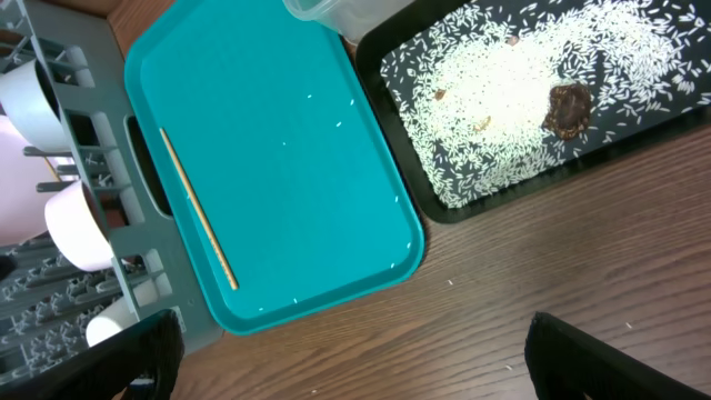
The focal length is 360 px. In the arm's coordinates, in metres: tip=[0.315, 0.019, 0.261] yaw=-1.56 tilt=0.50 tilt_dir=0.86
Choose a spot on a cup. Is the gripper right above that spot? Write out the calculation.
Cup: at (114, 320)
Spot straight below the gripper: (461, 209)
Error right in the image ≈ -0.360 m
Error up in the image ≈ -0.136 m
Image right, in the arm's axes = (cos(yaw), sin(yaw)) = (cos(-1.56), sin(-1.56)) = (0.011, -1.000)
Image up, in the arm's axes = (-sin(yaw), cos(yaw)) = (1.000, 0.011)
Move = error right × image right + error up × image up = -0.360 × (0.011, -1.000) + (-0.136) × (1.000, 0.011) = (-0.140, 0.359) m
Target = tip + move = (0.315, 0.019) + (-0.140, 0.359) = (0.175, 0.378) m
Distance to move = √((-0.140)² + 0.359²) = 0.385 m
Lined up (within 0.02 m)? 0.385 ≥ 0.02, so no
